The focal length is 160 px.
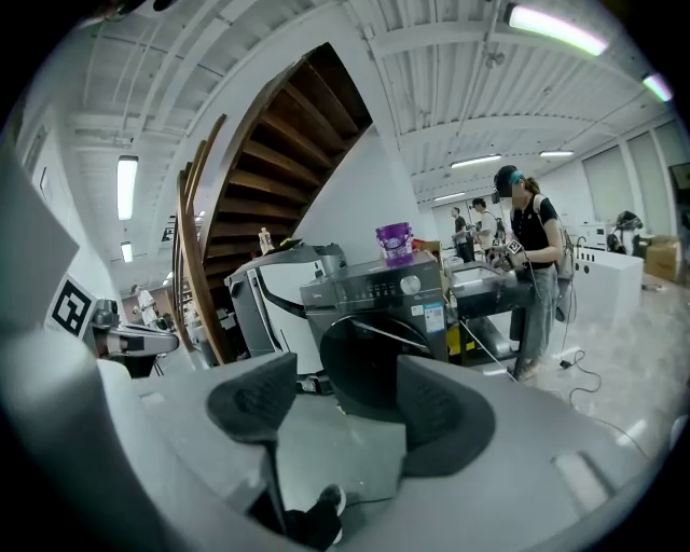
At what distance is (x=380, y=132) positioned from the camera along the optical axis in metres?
1.647

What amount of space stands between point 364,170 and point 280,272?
1711mm

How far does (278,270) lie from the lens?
93.1cm

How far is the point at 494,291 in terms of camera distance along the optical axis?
2.370ft

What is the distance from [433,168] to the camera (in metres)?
3.306

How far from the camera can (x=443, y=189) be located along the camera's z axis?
148.75 inches

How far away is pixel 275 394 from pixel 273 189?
182.9cm

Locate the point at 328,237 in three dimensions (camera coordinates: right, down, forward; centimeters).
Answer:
(-24.0, -49.6, 209.2)

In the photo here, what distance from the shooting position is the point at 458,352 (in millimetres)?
1009

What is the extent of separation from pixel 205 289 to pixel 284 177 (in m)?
1.402

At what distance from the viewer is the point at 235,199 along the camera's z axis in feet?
4.202

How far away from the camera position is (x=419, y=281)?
20.03 inches

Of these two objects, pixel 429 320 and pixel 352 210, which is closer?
pixel 429 320

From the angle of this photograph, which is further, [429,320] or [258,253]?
[258,253]

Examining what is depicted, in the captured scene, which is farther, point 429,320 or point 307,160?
point 307,160

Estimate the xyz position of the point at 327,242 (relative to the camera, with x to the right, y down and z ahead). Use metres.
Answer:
(-0.255, -0.441, 2.105)

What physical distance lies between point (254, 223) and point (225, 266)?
24.51 inches

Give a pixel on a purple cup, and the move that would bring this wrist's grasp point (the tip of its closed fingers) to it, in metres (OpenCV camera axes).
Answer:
[395, 239], offset (0.221, -0.211, 0.588)

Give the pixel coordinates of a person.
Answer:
[527,270]
